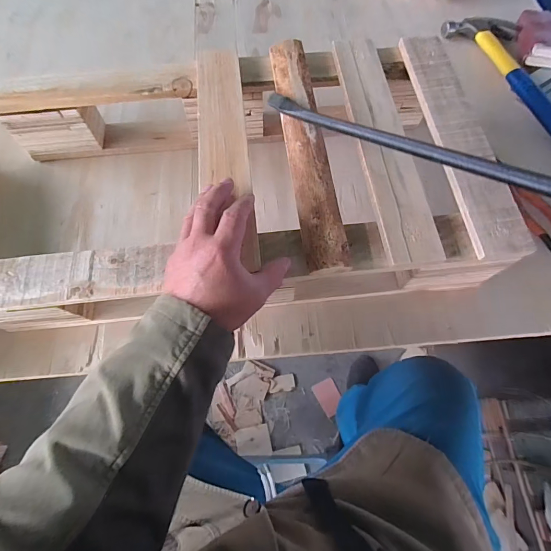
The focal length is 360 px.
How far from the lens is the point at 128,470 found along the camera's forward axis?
0.29 meters

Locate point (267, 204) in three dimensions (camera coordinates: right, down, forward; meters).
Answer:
(-0.013, -0.116, 0.568)

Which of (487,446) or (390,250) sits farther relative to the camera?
(487,446)

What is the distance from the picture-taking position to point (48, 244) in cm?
53.9

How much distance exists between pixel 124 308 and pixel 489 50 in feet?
2.60

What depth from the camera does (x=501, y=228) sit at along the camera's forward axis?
0.41 m

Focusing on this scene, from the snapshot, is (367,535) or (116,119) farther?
(116,119)

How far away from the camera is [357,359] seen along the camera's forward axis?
1.08m

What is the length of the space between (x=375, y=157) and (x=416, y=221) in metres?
0.10

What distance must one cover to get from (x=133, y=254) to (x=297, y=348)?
0.798 ft

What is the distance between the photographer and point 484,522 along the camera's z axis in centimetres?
49.2

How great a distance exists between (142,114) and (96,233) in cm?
24.8

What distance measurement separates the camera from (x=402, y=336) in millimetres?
507

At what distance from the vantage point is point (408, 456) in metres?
0.50

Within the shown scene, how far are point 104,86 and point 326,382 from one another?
3.024 ft

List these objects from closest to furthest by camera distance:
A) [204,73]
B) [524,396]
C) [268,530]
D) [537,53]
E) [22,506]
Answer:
[22,506] < [268,530] < [204,73] < [537,53] < [524,396]

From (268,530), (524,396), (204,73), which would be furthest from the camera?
(524,396)

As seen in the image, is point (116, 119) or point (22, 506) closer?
point (22, 506)

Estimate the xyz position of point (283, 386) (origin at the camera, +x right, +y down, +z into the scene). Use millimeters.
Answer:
(22, 318, 1090)

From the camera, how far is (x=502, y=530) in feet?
3.21

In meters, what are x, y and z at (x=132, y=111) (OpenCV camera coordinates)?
(-0.267, -0.308, 0.637)

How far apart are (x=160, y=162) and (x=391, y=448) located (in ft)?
1.83

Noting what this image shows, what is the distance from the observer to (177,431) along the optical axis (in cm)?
31.8
